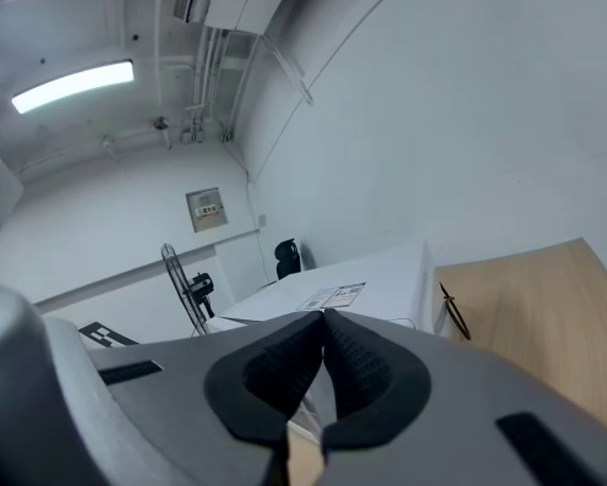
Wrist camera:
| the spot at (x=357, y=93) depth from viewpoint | 88.9 centimetres |
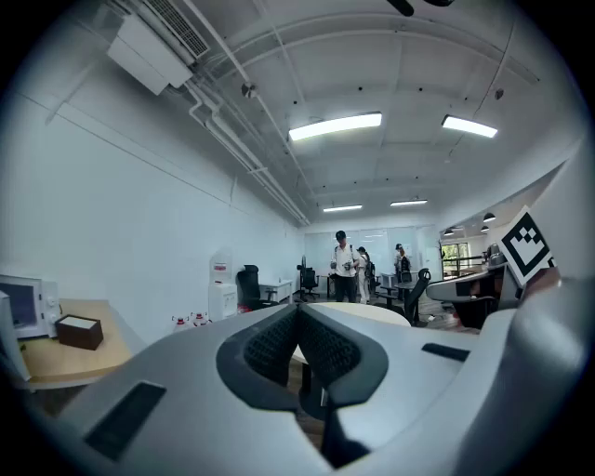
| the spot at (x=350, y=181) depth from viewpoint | 445.6 centimetres |
